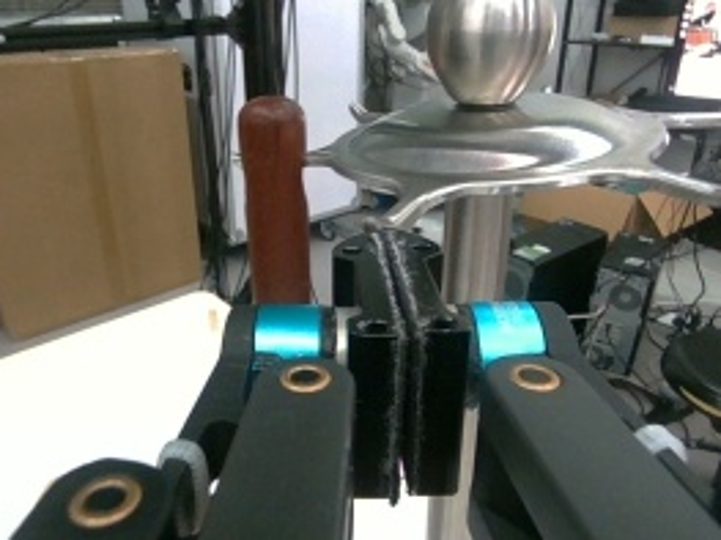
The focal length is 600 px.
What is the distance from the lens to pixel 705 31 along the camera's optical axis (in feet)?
5.030

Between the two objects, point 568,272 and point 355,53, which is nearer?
point 568,272

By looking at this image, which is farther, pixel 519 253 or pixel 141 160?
pixel 141 160

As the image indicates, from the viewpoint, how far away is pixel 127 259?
7.051 feet

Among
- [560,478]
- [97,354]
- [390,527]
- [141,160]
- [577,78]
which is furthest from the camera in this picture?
[577,78]

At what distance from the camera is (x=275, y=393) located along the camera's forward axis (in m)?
0.067

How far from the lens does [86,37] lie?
1251mm

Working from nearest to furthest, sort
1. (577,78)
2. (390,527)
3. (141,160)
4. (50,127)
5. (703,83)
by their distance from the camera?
(390,527) → (703,83) → (50,127) → (141,160) → (577,78)

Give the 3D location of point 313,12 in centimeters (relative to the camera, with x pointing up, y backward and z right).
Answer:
(104.5, -238.5, -19.2)

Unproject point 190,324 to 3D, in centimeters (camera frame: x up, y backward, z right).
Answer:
(-7.7, -82.3, -23.9)

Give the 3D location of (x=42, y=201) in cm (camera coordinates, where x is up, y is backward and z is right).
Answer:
(22.3, -186.8, -103.7)

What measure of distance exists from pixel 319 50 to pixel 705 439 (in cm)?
192.6

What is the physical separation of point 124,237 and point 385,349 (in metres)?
2.205

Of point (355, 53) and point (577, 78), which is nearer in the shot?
point (355, 53)

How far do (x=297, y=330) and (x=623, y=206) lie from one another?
263.6 cm

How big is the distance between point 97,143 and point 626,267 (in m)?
1.700

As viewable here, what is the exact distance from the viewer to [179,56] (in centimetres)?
205.4

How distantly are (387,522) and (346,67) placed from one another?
2363 millimetres

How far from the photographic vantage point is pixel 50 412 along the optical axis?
0.642m

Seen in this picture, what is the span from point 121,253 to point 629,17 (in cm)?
261.3

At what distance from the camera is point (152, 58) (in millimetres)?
1982

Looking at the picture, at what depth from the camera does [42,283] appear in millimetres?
1952

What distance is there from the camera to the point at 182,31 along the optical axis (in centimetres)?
136.2
